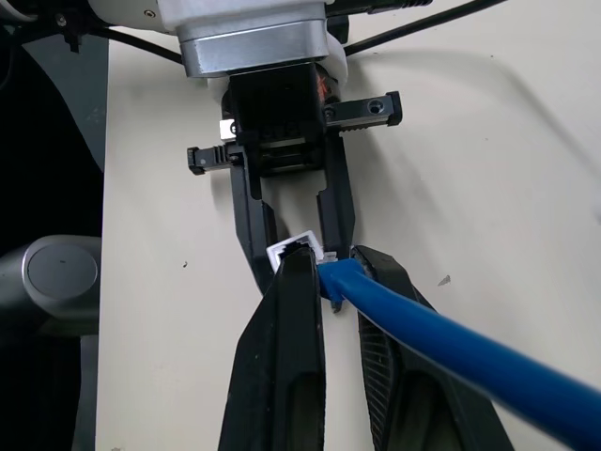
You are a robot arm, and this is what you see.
> In three-dimensional space, how far apart are pixel x=291, y=85 and pixel x=393, y=64? Reply in plain English.
My estimate is 116 mm.
> In terms of depth, which comes first from the camera: pixel x=61, y=249 or pixel x=219, y=290? Reply in plain English.
pixel x=219, y=290
> Is pixel x=388, y=70 nearer to the camera than pixel x=291, y=85, or the other way round? Reply in plain English.
Pixel x=291, y=85 sits closer.
> Compute the depth of pixel x=490, y=331 in camera coordinates. Reply in plain English.
It's roughly 164 mm from the lens.
> Which is farther from the spot the photo was taken from, pixel x=393, y=64 or pixel x=583, y=153? Reply in plain English.
Pixel x=393, y=64, I'd say.
> how far away is pixel x=388, y=70 from pixel x=583, y=153
Reply in plain English.
roughly 115 mm
